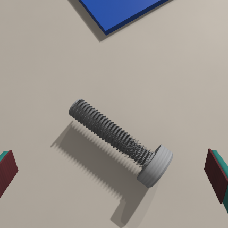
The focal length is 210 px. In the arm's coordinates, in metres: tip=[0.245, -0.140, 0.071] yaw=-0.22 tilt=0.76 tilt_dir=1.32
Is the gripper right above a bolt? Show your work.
Bolt: at (123, 142)
Spot straight below the gripper: (114, 163)
Gap right in the image ≈ 0.008 m
Gap up in the image ≈ 0.014 m
Image right, in the arm's axes = (cos(yaw), sin(yaw)) = (cos(-0.22), sin(-0.22)) = (0.976, -0.218)
Image up, in the arm's axes = (-sin(yaw), cos(yaw)) = (0.218, 0.976)
Move = gap right × image right + gap up × image up = 0.008 × (0.976, -0.218) + 0.014 × (0.218, 0.976) = (0.011, 0.012) m
Target = tip + move = (0.245, -0.140) + (0.011, 0.012) = (0.256, -0.128) m
Distance to move = √(0.011² + 0.012²) = 0.016 m
Lined up (within 0.02 m)? 0.016 < 0.02, so yes
